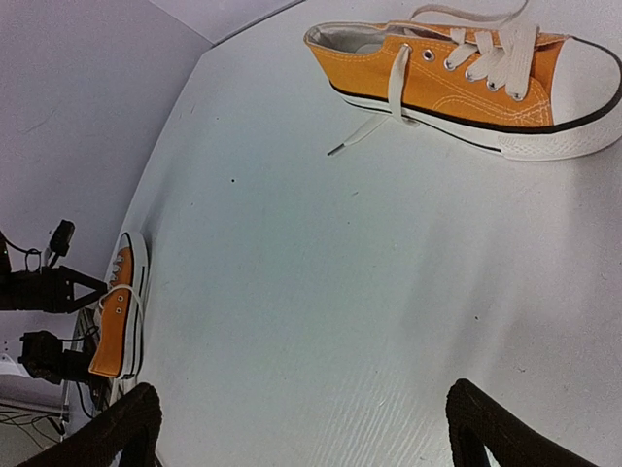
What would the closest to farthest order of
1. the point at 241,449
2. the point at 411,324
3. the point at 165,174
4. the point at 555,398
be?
the point at 555,398 < the point at 411,324 < the point at 241,449 < the point at 165,174

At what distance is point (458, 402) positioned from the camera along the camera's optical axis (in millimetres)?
86

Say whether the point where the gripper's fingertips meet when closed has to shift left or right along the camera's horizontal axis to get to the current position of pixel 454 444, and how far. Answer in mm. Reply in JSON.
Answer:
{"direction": "right", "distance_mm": 45}

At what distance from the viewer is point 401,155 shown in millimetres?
243

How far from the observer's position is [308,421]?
0.222 metres

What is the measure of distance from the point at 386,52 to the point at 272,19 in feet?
1.367

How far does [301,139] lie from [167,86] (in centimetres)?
58.4

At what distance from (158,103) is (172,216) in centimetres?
39.6

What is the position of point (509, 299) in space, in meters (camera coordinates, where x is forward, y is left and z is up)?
(0.161, -0.115, -0.036)

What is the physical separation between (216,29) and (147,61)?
18.7cm

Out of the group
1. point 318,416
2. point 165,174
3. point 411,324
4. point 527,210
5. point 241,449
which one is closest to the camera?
point 527,210

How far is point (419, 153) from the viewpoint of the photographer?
0.233 meters

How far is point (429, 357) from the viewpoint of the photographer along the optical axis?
0.182 meters

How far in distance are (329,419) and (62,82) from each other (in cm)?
80.0

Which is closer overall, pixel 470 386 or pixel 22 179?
pixel 470 386

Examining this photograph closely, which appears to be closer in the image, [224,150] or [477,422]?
[477,422]

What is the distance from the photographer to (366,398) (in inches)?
7.84

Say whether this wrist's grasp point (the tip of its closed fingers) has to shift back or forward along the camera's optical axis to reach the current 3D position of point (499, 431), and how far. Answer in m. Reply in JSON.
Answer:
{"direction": "back", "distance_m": 0.031}

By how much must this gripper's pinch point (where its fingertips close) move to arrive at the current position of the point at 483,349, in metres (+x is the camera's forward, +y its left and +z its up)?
(0.068, -0.098, -0.013)

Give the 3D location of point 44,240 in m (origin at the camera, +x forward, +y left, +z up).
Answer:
(0.595, 0.582, -0.015)

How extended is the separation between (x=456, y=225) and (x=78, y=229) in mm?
760

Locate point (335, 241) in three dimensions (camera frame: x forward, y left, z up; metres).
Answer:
(0.261, -0.025, -0.006)

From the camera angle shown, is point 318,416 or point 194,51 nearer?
point 318,416

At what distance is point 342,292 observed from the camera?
0.241m

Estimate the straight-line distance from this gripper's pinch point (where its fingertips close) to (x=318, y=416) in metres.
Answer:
0.148

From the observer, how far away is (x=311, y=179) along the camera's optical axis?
303 mm

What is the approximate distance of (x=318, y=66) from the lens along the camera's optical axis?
0.361 metres
